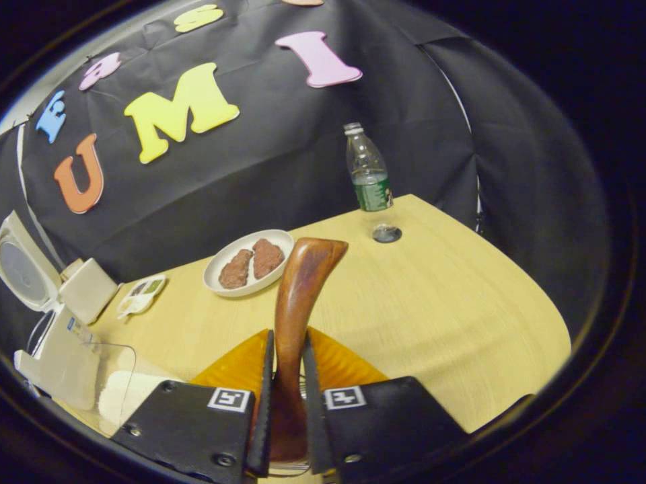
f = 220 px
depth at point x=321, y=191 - 23 in
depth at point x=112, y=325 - 12 in
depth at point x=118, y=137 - 14 in
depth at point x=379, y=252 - 14 in
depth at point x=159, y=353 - 9 in
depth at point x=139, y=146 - 16 in
